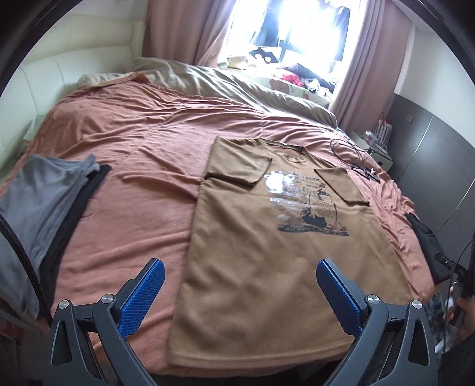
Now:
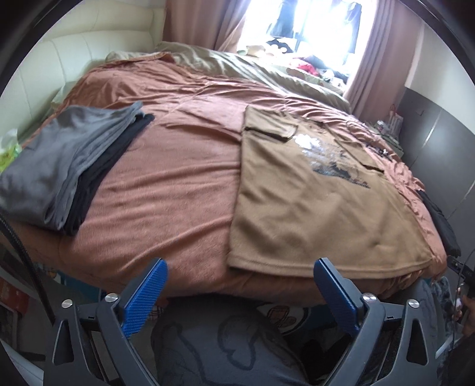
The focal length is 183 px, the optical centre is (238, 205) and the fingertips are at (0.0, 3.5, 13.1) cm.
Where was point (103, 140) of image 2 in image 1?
[54, 219]
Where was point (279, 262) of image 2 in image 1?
[218, 357]
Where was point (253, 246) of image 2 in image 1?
[192, 342]
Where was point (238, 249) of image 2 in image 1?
[177, 348]
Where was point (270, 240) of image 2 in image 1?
[210, 336]
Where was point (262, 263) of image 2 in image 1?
[200, 359]
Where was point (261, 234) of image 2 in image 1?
[201, 331]
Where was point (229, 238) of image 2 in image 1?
[169, 336]
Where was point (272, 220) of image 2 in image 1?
[214, 313]
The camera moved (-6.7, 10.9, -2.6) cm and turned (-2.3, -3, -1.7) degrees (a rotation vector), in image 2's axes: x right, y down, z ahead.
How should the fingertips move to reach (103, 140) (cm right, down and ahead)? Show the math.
Match in image 1: (54, 219)
Lens distortion: too large to triangulate
Estimated depth ≈ 21.5 cm
Right of the camera ≈ -21.1 cm
Down from the camera ≈ -10.3 cm
From the fingertips = (right, down, depth) − fingertips = (-21.1, -10.3, 21.5) − (0.0, 3.5, 13.1) = (-21.1, -13.8, 8.4) cm
Would the fingertips close on that exact spot? no
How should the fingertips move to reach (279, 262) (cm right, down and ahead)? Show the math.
Match in image 1: (218, 357)
Lens distortion: too large to triangulate
Estimated depth ≈ 19.2 cm
Right of the camera ≈ 4.6 cm
Down from the camera ≈ 6.3 cm
From the fingertips = (right, down, depth) − fingertips = (4.6, 6.3, 19.2) − (0.0, 3.5, 13.1) = (4.6, 2.8, 6.1) cm
Would the fingertips close on that exact spot? no
